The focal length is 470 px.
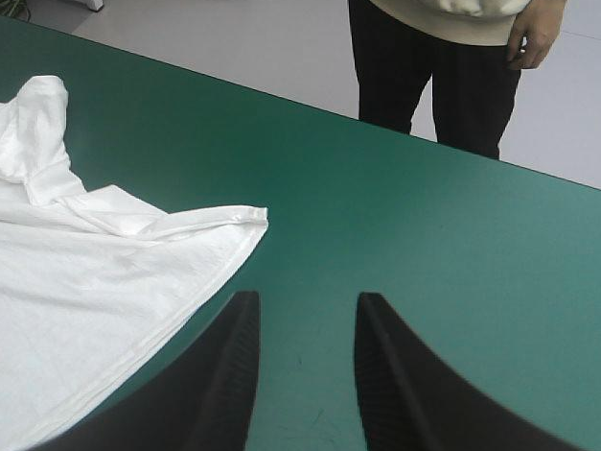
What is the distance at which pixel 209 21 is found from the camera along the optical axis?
206.2 centimetres

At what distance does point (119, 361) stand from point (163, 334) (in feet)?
0.163

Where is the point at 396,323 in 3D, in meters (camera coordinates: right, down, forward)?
(0.020, 0.021, 0.102)

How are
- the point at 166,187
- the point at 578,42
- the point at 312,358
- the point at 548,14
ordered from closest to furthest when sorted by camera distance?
the point at 312,358, the point at 166,187, the point at 548,14, the point at 578,42

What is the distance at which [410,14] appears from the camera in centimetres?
84.4

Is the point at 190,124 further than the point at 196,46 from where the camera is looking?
No

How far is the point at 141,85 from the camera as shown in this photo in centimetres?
74.6

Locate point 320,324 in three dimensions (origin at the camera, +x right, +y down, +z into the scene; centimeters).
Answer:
(2.2, 11.0, 53.1)

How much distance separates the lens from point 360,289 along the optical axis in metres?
0.553

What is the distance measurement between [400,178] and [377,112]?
0.519 metres

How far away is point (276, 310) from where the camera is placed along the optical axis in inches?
21.25

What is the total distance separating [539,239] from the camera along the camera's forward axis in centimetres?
58.9

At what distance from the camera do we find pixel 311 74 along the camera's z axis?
1.866 meters

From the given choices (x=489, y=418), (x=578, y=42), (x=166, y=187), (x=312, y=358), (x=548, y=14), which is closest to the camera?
(x=489, y=418)

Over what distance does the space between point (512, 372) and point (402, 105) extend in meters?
0.724

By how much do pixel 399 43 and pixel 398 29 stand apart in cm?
3.2

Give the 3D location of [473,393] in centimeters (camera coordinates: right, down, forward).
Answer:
(2.8, 2.7, 7.8)

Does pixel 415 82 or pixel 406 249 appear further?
pixel 415 82

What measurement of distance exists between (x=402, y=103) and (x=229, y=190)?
601mm

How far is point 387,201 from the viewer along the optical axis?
0.622 m

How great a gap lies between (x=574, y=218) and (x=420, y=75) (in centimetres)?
51.0

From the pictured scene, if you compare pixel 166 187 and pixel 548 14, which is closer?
pixel 166 187

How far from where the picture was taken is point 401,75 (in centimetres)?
99.5
